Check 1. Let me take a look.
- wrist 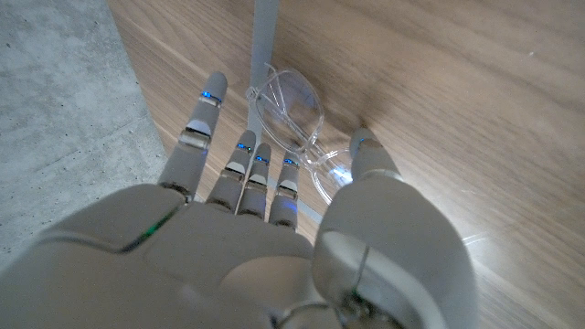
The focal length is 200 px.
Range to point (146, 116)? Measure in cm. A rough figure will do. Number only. 36
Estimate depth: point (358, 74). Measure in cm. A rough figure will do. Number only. 13
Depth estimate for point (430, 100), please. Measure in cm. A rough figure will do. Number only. 11
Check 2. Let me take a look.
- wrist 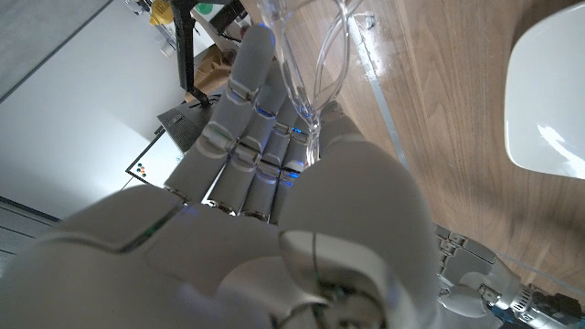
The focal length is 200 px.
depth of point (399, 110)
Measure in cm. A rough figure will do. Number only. 37
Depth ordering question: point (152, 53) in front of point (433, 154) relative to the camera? no
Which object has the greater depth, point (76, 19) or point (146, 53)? point (146, 53)
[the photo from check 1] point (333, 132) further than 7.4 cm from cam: yes
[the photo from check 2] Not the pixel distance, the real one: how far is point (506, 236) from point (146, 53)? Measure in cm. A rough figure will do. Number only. 237
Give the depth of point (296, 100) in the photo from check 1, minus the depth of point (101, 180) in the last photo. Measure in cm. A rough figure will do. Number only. -161
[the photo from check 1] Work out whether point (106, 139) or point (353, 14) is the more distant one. point (106, 139)
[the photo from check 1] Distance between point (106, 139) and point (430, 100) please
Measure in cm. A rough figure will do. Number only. 43
